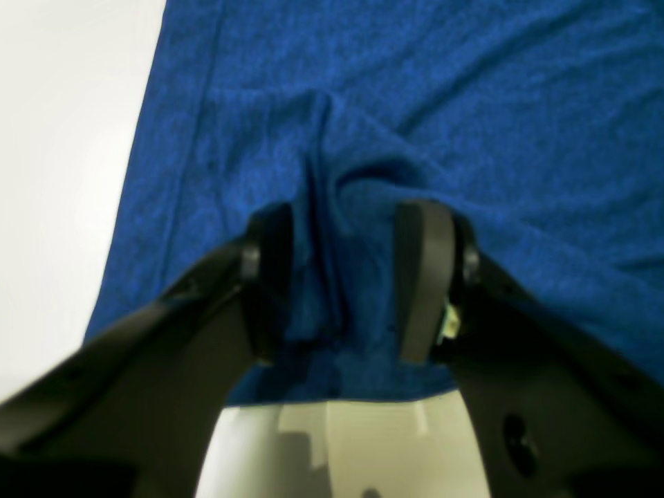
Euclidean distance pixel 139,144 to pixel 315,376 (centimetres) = 11.1
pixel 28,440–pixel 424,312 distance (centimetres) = 7.2
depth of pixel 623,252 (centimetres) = 16.8
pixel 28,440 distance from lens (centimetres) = 4.8
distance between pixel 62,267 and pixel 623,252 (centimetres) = 23.4
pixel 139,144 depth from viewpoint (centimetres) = 15.0
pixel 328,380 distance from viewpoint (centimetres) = 13.9
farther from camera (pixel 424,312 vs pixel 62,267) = pixel 62,267
